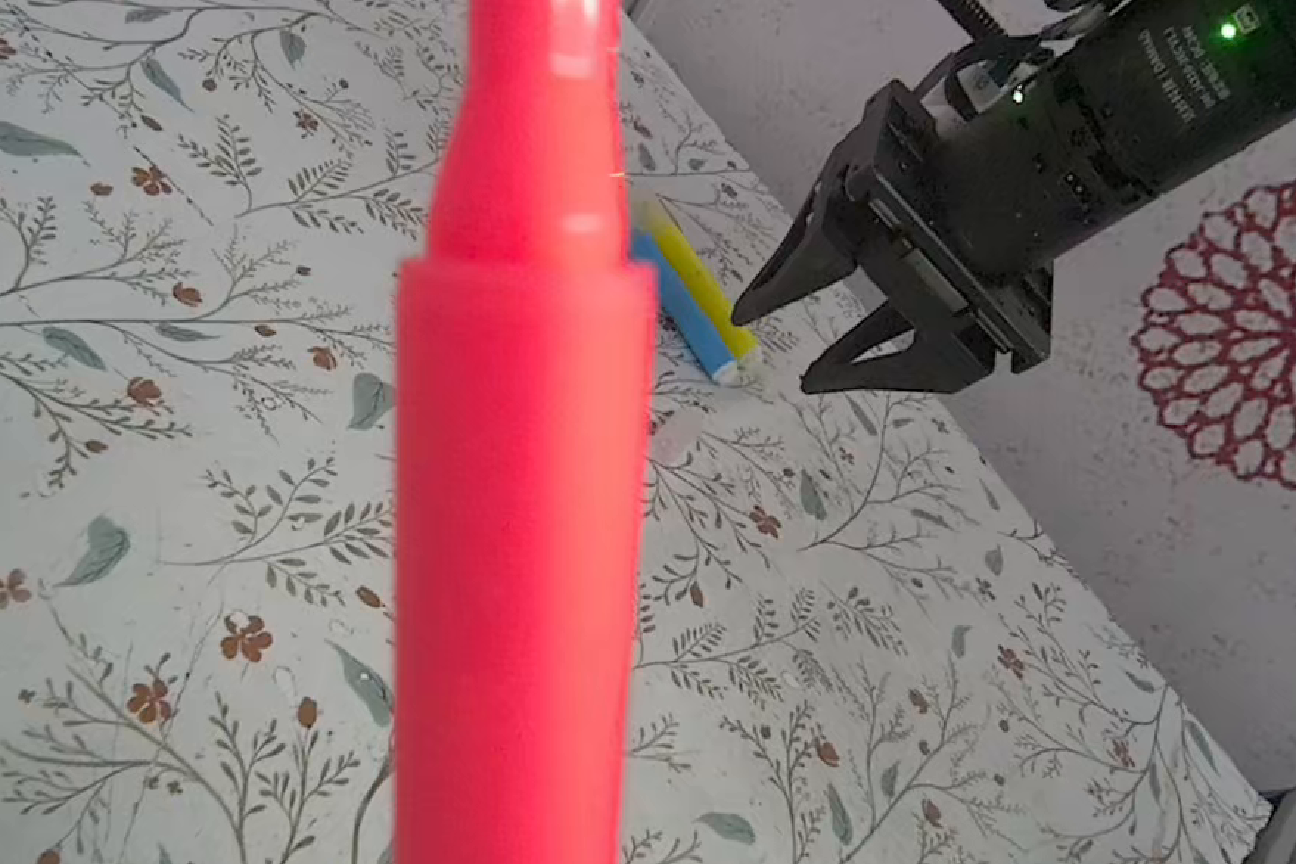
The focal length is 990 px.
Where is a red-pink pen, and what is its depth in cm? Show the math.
Position in the image: (515, 553)
Endpoints: (396, 548), (641, 549)
Size in the image = sqrt((641 - 396)^2 + (549 - 548)^2) = 245 px
Actual size: about 1.5 cm
Depth = focal length * actual size / size in the image = 990 * 1.5 / 245 = 6.1 cm
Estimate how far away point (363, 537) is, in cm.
35.5
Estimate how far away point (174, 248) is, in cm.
39.1
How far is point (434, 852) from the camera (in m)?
0.06
